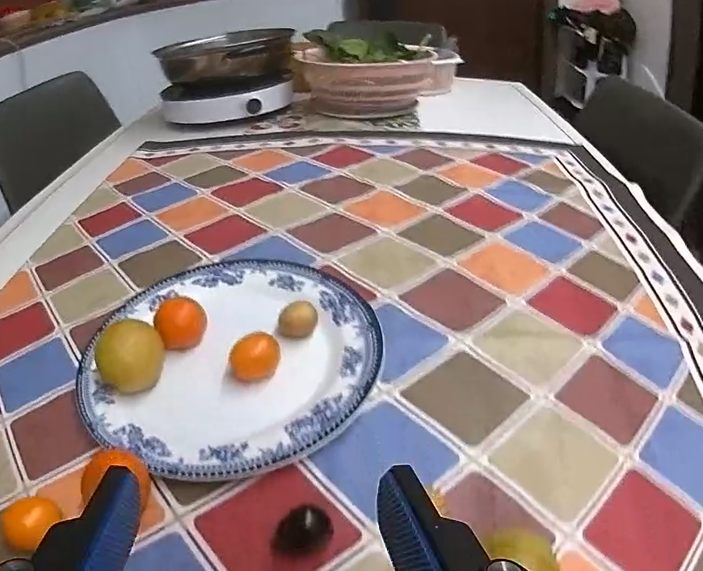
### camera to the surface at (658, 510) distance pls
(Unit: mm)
238 mm

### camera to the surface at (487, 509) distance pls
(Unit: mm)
248 mm

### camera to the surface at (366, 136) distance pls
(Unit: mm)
740 mm

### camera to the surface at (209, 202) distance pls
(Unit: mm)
563 mm

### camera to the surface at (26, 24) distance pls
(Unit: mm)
1349 mm

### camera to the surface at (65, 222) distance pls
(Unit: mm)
549 mm

